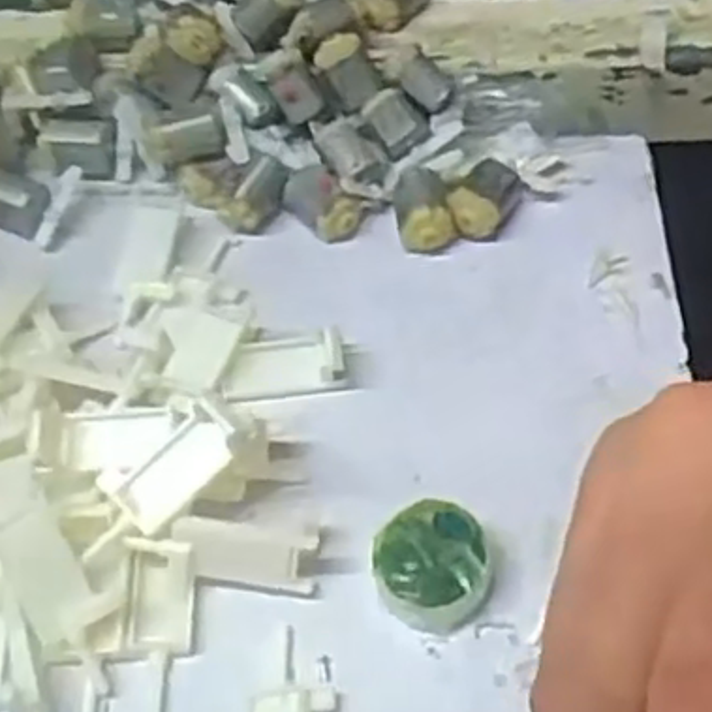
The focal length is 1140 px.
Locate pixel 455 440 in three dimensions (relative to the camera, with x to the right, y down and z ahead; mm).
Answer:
(32, 27, 364)

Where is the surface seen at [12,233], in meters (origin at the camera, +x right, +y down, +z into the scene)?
(-0.125, -0.045, 0.417)

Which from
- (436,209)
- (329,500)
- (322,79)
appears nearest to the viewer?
(329,500)

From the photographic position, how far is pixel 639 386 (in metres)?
0.372

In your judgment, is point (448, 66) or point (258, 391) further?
point (448, 66)

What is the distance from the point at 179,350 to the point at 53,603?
0.103 meters

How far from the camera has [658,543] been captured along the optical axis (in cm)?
18.2

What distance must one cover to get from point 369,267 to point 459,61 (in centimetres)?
10.0

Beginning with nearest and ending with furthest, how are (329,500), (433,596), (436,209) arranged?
(433,596), (329,500), (436,209)

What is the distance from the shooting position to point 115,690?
12.72 inches

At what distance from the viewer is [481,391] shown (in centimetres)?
37.4

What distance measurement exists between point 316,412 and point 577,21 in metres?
0.200

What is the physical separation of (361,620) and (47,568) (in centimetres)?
8.8

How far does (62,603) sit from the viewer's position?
1.040ft

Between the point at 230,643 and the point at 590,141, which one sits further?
the point at 590,141

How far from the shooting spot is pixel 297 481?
14.05 inches

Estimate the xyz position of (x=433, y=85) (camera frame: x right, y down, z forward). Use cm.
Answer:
(2.9, -10.3, 42.6)

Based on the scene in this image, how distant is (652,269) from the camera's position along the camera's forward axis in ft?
1.295

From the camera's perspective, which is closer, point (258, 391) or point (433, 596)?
point (433, 596)

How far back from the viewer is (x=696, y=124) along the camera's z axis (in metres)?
0.465

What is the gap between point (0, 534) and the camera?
31.8 centimetres

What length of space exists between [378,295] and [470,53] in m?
0.116

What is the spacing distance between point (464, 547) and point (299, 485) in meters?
0.060
